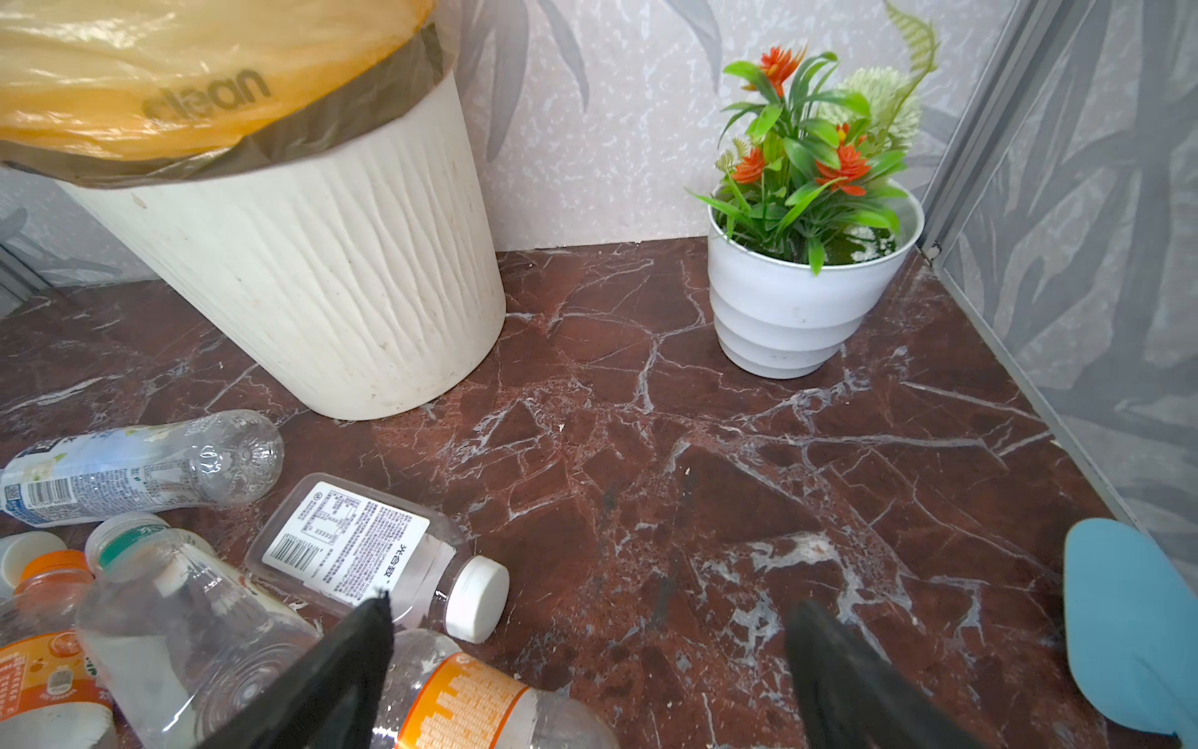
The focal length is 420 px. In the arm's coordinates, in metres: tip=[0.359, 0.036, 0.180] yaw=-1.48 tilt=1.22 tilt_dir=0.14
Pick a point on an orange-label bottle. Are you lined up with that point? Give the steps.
Orange-label bottle: pixel (467, 706)
Spot straight below the gripper: (622, 718)
Gap right in the image: about -0.064 m
Gap up in the image: about 0.001 m
Image right, in the arm's axes = (cos(yaw), sin(yaw)) = (cos(-1.48), sin(-1.48)) = (0.091, -0.996)
Image up, in the arm's axes = (-sin(yaw), cos(yaw)) = (0.996, 0.091)
Move = gap right * image right + gap up * image up = -0.064 * (0.091, -0.996) + 0.001 * (0.996, 0.091) = (-0.005, 0.064) m
New position = tip + move = (0.359, 0.036) + (-0.005, 0.064) = (0.354, 0.100) m
Length of the move = sqrt((-0.005)^2 + 0.064^2) = 0.064 m
Lined up (within 0.02 m)? 0.064 >= 0.02, so no
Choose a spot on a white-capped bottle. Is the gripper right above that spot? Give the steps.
White-capped bottle: pixel (363, 552)
Spot straight below the gripper: (622, 718)
Gap right in the image: about -0.147 m
Gap up in the image: about 0.075 m
Image right, in the arm's axes = (cos(yaw), sin(yaw)) = (cos(-1.48), sin(-1.48)) = (0.091, -0.996)
Image up, in the arm's axes = (-sin(yaw), cos(yaw)) = (0.996, 0.091)
Move = gap right * image right + gap up * image up = -0.147 * (0.091, -0.996) + 0.075 * (0.996, 0.091) = (0.061, 0.153) m
New position = tip + move = (0.359, 0.036) + (0.061, 0.153) = (0.420, 0.189) m
Length of the move = sqrt(0.061^2 + 0.153^2) = 0.165 m
Lined up (within 0.02 m)? 0.165 >= 0.02, so no
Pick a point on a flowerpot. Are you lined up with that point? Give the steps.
Flowerpot: pixel (791, 324)
Spot straight below the gripper: (622, 718)
Gap right in the image: about 0.130 m
Gap up in the image: about 0.186 m
Image right, in the arm's axes = (cos(yaw), sin(yaw)) = (cos(-1.48), sin(-1.48)) = (0.091, -0.996)
Image up, in the arm's axes = (-sin(yaw), cos(yaw)) = (0.996, 0.091)
Move = gap right * image right + gap up * image up = 0.130 * (0.091, -0.996) + 0.186 * (0.996, 0.091) = (0.197, -0.113) m
New position = tip + move = (0.359, 0.036) + (0.197, -0.113) = (0.556, -0.077) m
Length of the move = sqrt(0.197^2 + (-0.113)^2) = 0.227 m
Lined up (within 0.02 m)? 0.227 >= 0.02, so no
